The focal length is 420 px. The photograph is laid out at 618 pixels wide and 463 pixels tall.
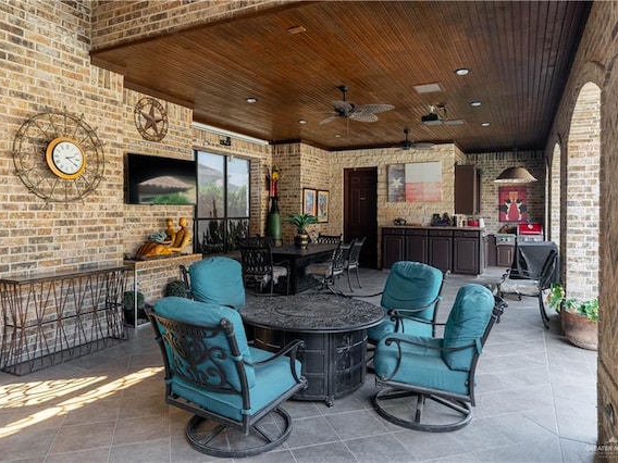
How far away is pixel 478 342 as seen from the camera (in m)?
2.69

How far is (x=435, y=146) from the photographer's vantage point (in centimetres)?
959

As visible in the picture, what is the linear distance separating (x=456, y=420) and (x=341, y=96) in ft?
14.6

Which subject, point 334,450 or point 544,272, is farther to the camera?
point 544,272

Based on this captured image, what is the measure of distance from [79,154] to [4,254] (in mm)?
1213

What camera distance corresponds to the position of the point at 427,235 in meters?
9.47

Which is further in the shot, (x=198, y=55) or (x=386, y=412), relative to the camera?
(x=198, y=55)

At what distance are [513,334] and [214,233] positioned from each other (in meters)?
5.29

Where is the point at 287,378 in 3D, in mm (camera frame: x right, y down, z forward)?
(-134, 924, 2644)

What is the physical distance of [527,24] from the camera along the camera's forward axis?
3779 mm

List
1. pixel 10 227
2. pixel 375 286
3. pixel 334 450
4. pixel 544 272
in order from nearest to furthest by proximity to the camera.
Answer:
pixel 334 450, pixel 10 227, pixel 544 272, pixel 375 286

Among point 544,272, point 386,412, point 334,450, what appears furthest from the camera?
point 544,272

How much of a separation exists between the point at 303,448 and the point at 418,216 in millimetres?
8027

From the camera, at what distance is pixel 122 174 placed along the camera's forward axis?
488 centimetres

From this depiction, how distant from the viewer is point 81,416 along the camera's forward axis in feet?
9.42

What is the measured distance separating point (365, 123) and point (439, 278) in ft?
14.9

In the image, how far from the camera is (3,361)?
3.73 m

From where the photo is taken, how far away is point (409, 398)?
323 cm

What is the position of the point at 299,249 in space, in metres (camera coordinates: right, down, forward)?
(-0.16, 0.30, 7.02)

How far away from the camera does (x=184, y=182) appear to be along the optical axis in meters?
6.08

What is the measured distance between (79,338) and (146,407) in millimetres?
1878

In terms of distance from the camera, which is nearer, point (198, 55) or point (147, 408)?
point (147, 408)

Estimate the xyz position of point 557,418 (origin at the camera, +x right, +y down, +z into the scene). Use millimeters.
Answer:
(1708, 1290, 2944)
